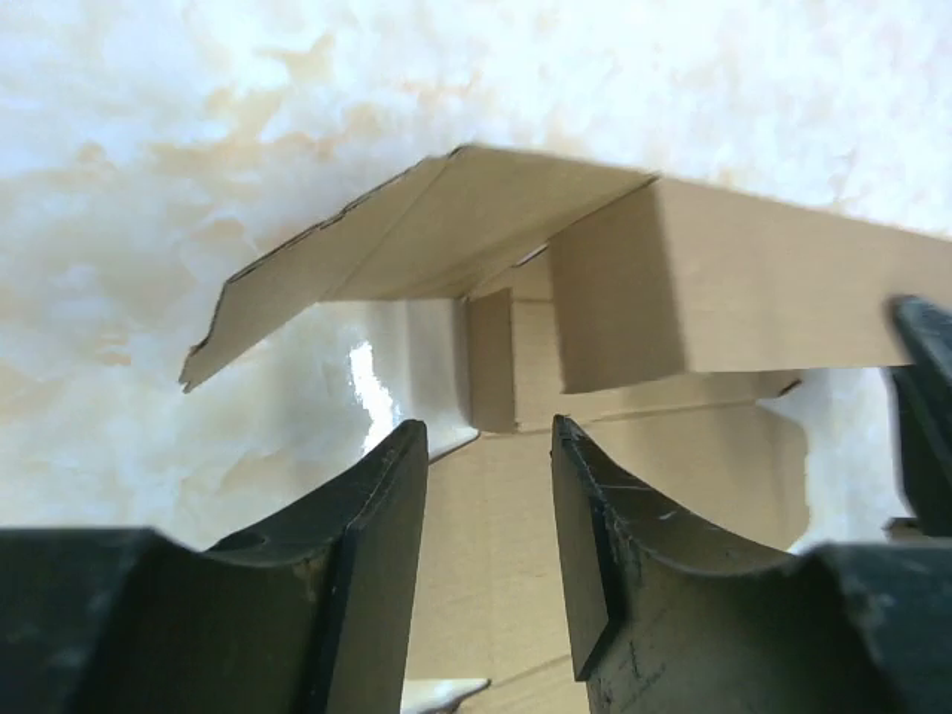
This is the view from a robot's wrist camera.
1. Which direction, left or right, aligns the end effector with the box near (676,304)?
right
2. Checking: how far is the box near (676,304) from my camera right now in mm?
131 mm
